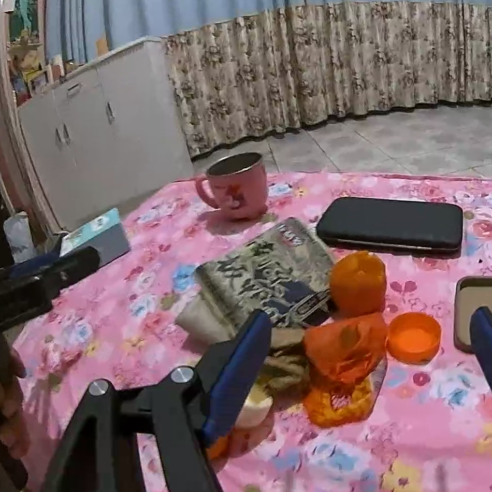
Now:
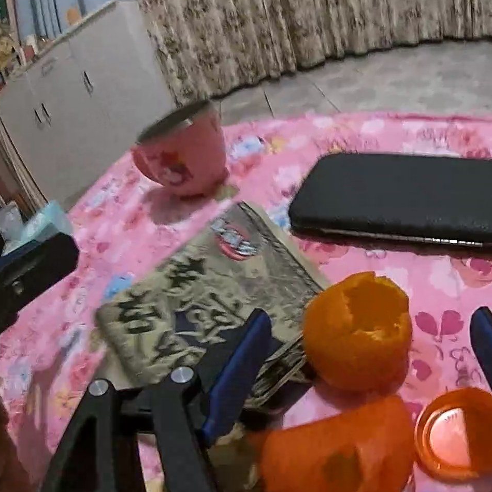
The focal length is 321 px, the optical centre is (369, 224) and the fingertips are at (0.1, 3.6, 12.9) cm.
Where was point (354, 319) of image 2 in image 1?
[358, 267]
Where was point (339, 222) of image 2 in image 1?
[347, 236]
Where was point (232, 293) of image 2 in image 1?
[288, 263]
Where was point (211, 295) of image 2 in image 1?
[276, 262]
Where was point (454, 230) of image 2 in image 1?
[415, 241]
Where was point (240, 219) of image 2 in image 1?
[293, 225]
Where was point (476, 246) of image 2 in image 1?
[427, 250]
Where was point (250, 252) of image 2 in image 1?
[299, 243]
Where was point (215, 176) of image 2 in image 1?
[260, 207]
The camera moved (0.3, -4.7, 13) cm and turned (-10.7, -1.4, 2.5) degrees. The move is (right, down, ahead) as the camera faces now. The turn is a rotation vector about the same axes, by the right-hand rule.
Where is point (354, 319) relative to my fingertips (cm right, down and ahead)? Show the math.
In image 1: (358, 267)
Lens distortion: small
With the camera's turn undone = (358, 267) rotated by (10.7, 1.4, -2.5) degrees = (366, 207)
Shift in y = 207 - 319 = -112 px
Pixels from centre = 207 - 224 = -17 px
Depth = (focal length · move down - pixels from centre · move ahead) / shift = (321 · (-4.7) - (-17) · 13) / (-112) = (-1508.7 - (-221)) / (-112) = -1287.7 / (-112) = 11.5 cm
Right of the camera = (x - centre x) · depth / focal length = (354 - 369) · 11.5 / 321 = -0.5 cm
Down from the camera = (y - centre y) · depth / focal length = (319 - 224) · 11.5 / 321 = 3.4 cm
Offset = (right, down, depth) - fingertips = (-0.5, 3.4, 11.5) - (0.1, 3.6, 12.9) = (-0.6, -0.2, -1.4) cm
Would the fingertips close on that exact spot? yes
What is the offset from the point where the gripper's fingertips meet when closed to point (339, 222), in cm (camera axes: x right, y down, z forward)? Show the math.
In image 1: (347, 236)
Lens distortion: small
With the camera's turn undone = (347, 236) rotated by (10.7, 1.4, -2.5) degrees = (354, 177)
Shift in y = 177 - 222 = -45 px
Pixels from centre = 177 - 224 = -47 px
Depth = (focal length · move down - pixels from centre · move ahead) / shift = (321 · (-4.7) - (-47) · 13) / (-45) = (-1508.7 - (-611)) / (-45) = -897.7 / (-45) = 19.9 cm
Right of the camera = (x - centre x) · depth / focal length = (339 - 369) · 19.9 / 321 = -1.9 cm
Down from the camera = (y - centre y) · depth / focal length = (222 - 224) · 19.9 / 321 = -0.1 cm
Offset = (right, down, depth) - fingertips = (-1.9, -0.1, 19.9) - (0.1, 3.6, 12.9) = (-2.0, -3.7, 7.0) cm
Would the fingertips close on that exact spot? no
